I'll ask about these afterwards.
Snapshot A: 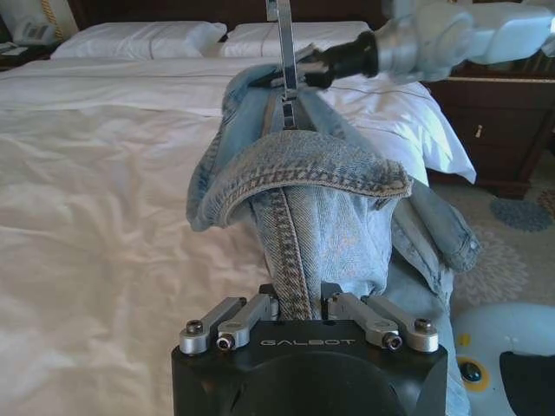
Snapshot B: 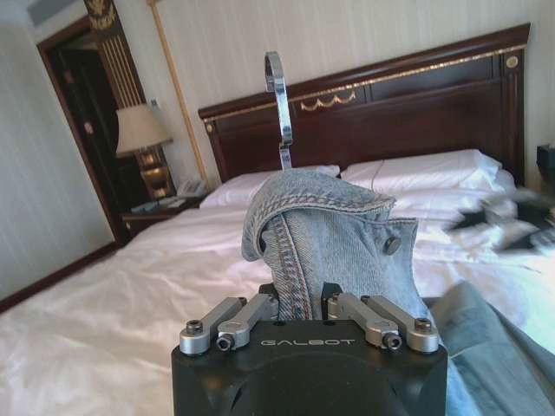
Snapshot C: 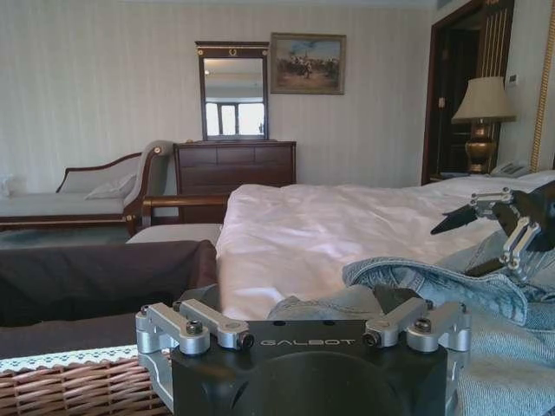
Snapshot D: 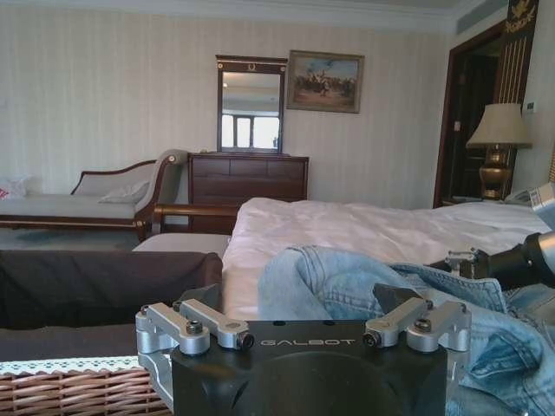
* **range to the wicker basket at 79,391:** 37.6 cm
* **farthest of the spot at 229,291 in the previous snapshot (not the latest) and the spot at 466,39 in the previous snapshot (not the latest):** the spot at 466,39 in the previous snapshot (not the latest)
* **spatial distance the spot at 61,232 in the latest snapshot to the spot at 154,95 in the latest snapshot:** 170.7 cm
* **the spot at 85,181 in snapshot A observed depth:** 80.6 cm
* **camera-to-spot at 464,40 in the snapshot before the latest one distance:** 348.7 cm
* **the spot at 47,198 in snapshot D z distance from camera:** 314.4 cm
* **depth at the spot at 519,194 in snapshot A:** 163.1 cm
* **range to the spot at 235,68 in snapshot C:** 351.8 cm
